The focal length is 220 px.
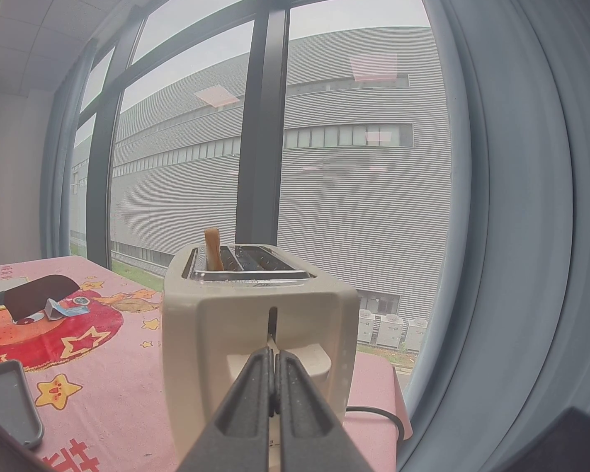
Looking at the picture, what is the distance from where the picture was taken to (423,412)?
0.395 metres

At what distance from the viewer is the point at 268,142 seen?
0.683 metres

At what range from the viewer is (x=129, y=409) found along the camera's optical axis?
142 mm

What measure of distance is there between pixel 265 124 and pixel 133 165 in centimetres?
104.0

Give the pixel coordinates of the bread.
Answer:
(213, 247)

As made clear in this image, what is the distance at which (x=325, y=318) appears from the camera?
123 mm

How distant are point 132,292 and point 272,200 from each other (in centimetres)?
50.4

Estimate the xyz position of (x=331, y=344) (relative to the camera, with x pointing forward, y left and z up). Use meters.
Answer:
(0.125, -0.024, -0.068)

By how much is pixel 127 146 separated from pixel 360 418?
69.98 inches

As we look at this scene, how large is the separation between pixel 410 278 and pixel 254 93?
2.474 feet

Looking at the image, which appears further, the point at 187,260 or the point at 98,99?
the point at 98,99

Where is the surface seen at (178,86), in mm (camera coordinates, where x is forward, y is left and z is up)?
(953, 631, 841)

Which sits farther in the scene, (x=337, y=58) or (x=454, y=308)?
(x=337, y=58)

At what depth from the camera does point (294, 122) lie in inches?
26.59

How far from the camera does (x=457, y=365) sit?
35.2 cm

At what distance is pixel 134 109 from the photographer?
114.1cm

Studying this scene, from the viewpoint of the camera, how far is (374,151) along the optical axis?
58.4cm
